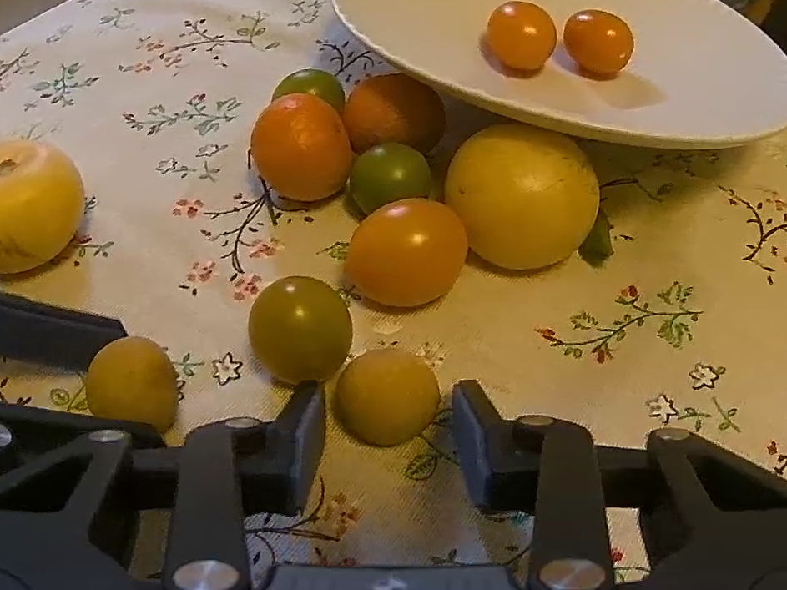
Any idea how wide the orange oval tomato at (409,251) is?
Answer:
33 mm or so.
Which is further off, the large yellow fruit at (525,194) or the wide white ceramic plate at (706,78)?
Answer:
Farther: the wide white ceramic plate
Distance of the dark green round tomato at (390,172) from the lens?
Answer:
Approximately 204 mm.
